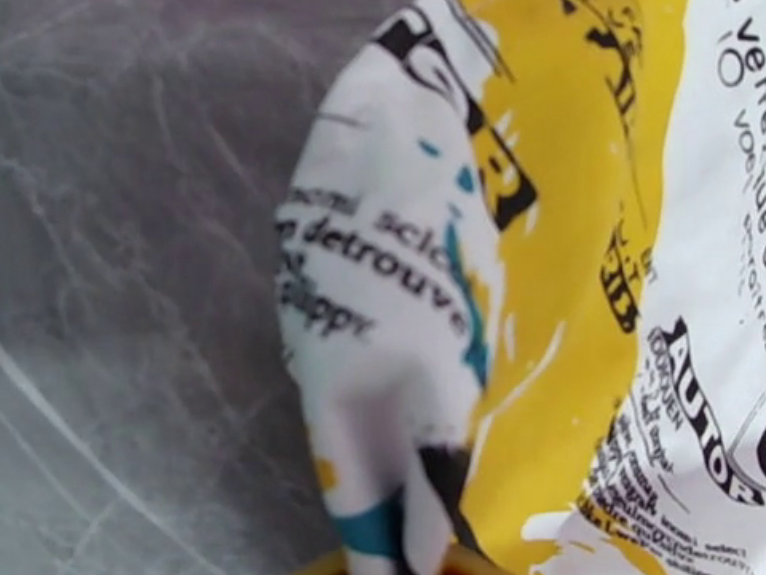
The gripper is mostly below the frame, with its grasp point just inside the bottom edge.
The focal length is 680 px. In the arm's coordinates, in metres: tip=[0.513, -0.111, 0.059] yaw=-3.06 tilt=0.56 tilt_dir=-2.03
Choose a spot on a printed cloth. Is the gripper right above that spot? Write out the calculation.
Printed cloth: at (659, 227)
Going straight down, the gripper lands at: (341, 461)
Error right in the picture ≈ 0.071 m
Error up in the picture ≈ 0.049 m
Picture right, in the arm's axes = (cos(yaw), sin(yaw)) = (cos(-3.06), sin(-3.06)) = (-0.997, -0.082)
Picture up, in the arm's axes = (-sin(yaw), cos(yaw)) = (0.082, -0.997)
Move = error right × picture right + error up × picture up = 0.071 × (-0.997, -0.082) + 0.049 × (0.082, -0.997) = (-0.067, -0.055) m
New position = tip + move = (0.513, -0.111) + (-0.067, -0.055) = (0.446, -0.166) m
Length of the move = √((-0.067)² + (-0.055)²) = 0.087 m
Lined up (within 0.02 m)? 0.087 ≥ 0.02, so no
